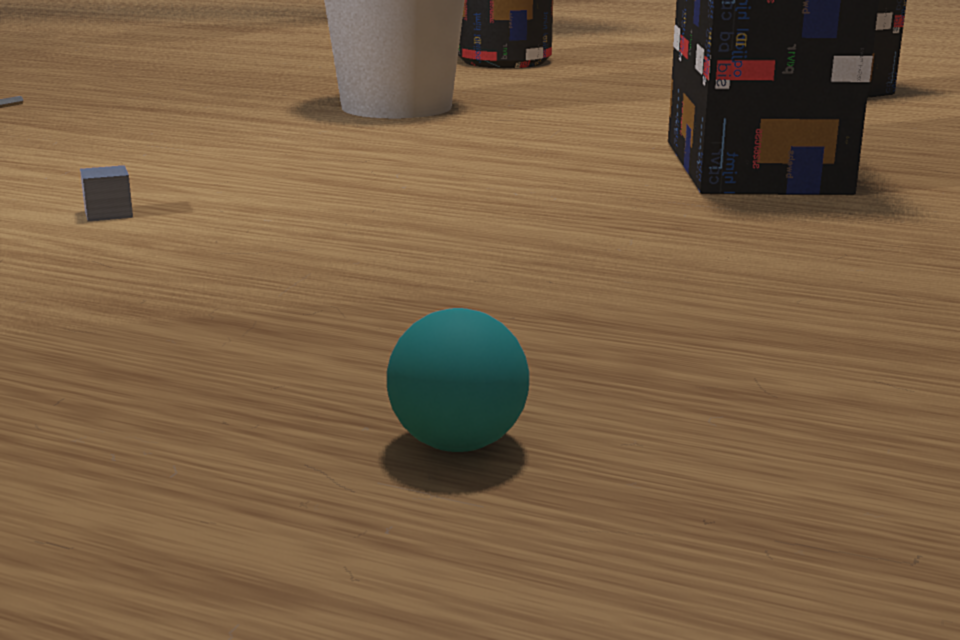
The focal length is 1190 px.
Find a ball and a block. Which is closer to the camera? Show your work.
Ball: pixel (457, 379), depth ~ 25.6 cm
Block: pixel (106, 193), depth ~ 44.8 cm
Compare the depths: 25.6 < 44.8
Closer to the camera: ball
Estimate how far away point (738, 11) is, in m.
0.46
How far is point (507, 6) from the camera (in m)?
0.77
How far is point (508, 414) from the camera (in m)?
0.26
